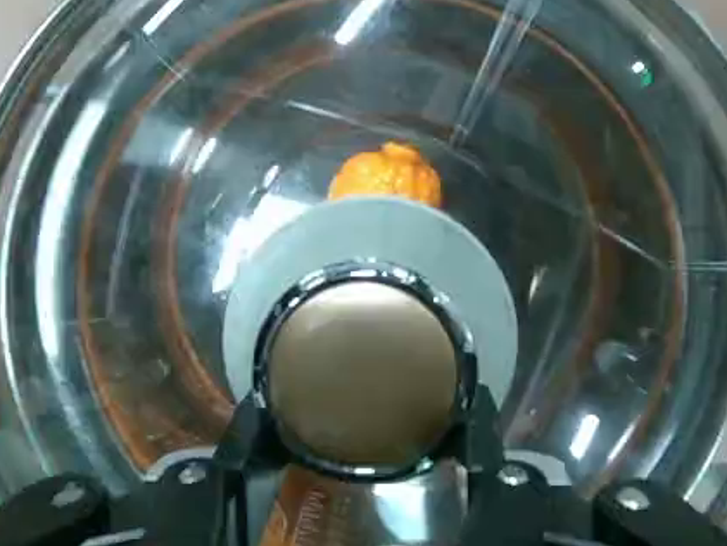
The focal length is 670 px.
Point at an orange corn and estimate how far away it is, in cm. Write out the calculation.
Position in the image: (384, 175)
Endpoints: (339, 168), (437, 175)
Apparent size = √((437 - 339)² + (175 - 168)²) = 98 px
Physical size ≈ 3.4 cm
Depth = focal length · physical size / apparent size = 670 · 3.4 / 98 = 23.2 cm
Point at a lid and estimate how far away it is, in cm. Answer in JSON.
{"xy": [598, 125], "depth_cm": 20.6}
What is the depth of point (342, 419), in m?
0.133
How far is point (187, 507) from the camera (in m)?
0.099
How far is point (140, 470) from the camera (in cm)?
20.7
